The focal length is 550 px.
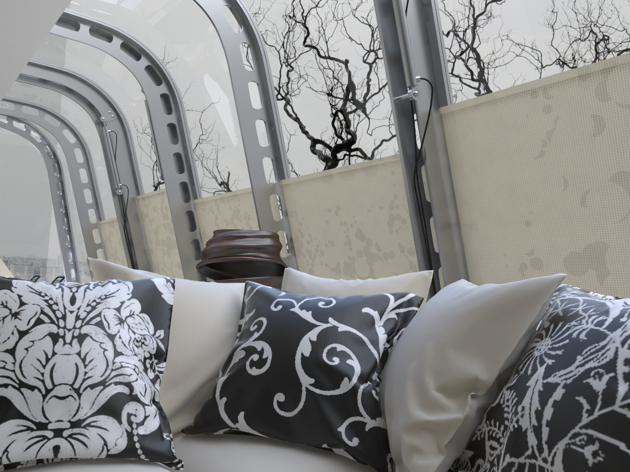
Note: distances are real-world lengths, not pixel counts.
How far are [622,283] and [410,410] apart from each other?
1730 mm

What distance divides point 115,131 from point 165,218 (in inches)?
53.1

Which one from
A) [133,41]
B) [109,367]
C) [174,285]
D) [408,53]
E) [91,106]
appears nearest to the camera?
[109,367]

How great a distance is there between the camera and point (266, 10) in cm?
403

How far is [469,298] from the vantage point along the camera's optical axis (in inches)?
51.6

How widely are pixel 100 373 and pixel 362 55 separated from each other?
2787mm

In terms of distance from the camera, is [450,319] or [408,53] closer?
[450,319]

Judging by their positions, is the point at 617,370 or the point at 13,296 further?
the point at 13,296

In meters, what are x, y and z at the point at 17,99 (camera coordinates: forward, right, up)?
(7.32, -3.99, 1.83)

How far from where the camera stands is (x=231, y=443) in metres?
1.41

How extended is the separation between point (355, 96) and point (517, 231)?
4.68ft

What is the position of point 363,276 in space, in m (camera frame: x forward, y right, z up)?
(3.79, 0.34, -0.28)

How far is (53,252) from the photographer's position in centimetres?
936

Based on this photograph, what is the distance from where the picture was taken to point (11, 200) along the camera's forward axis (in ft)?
29.4

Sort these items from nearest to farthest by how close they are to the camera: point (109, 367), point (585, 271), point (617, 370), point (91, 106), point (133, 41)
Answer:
point (617, 370), point (109, 367), point (585, 271), point (133, 41), point (91, 106)

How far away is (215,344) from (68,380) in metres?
0.48

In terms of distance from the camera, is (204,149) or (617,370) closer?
(617,370)

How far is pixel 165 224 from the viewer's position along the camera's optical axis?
6.14 metres

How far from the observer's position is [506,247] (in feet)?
9.46

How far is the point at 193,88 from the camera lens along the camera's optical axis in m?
5.19

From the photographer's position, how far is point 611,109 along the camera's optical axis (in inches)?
92.5

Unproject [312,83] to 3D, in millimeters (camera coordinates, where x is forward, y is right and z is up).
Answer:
(3898, -20, 1088)

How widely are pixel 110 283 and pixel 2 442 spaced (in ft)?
1.52
